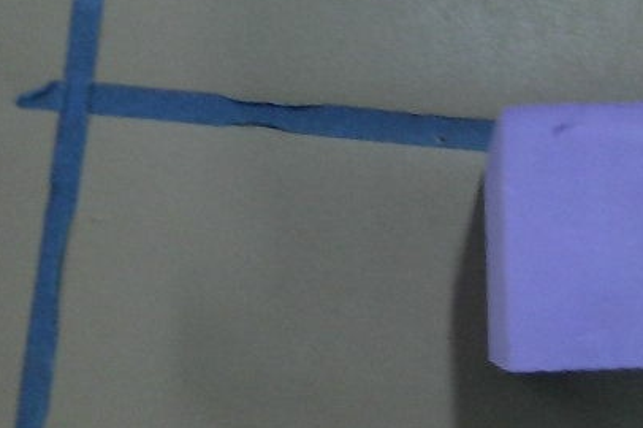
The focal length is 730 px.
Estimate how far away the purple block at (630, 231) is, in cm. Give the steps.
Real size ≈ 5.8 cm
Edge pixels: (627, 103), (634, 366)
Apparent size = √((634 - 627)² + (366 - 103)²) = 263 px
Depth = focal length × real size / apparent size = 730 × 5.8 / 263 = 16.1 cm
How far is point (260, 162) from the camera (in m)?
0.220
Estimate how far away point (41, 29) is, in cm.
22.2
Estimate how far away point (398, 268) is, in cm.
21.9
